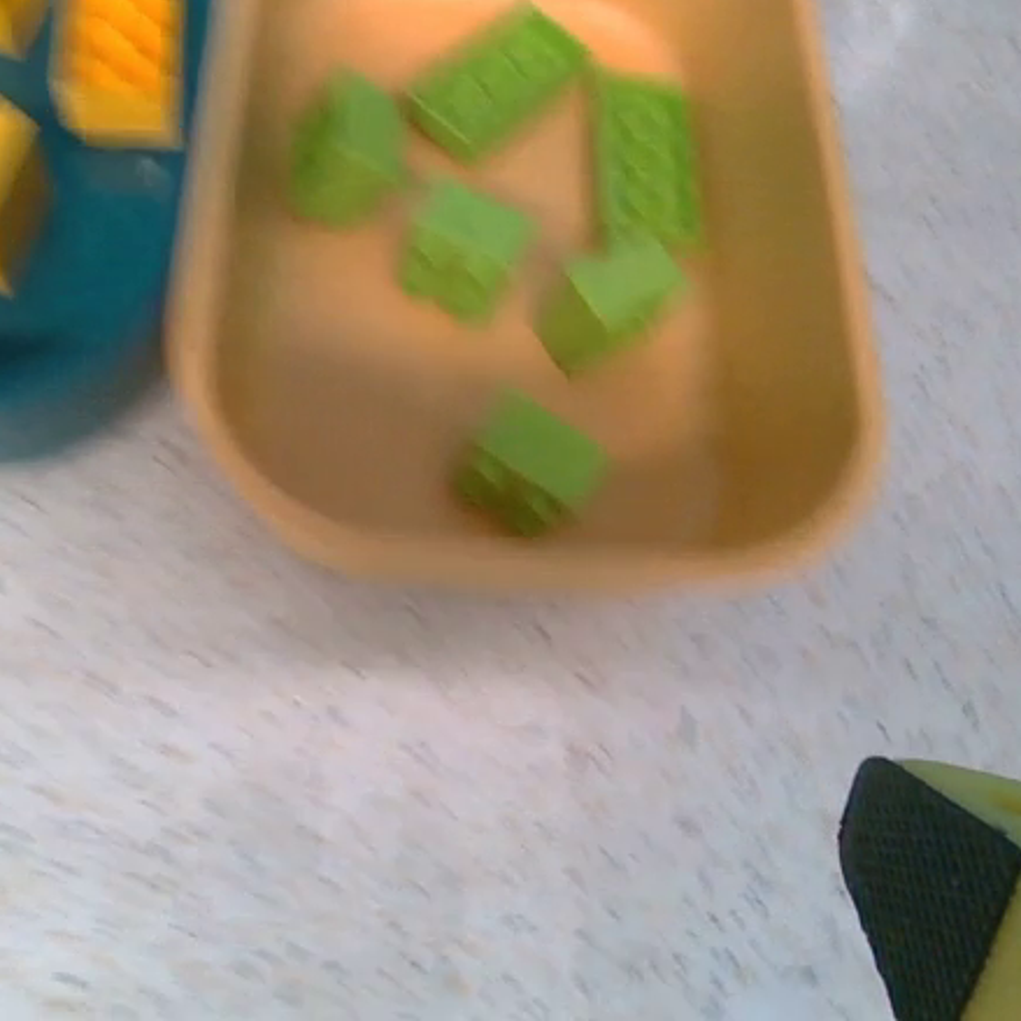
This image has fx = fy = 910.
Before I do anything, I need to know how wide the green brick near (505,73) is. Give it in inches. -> 1.4
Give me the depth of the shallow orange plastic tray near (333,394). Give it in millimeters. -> 263
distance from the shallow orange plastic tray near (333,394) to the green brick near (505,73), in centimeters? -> 12.9
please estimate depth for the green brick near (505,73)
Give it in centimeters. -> 30.1
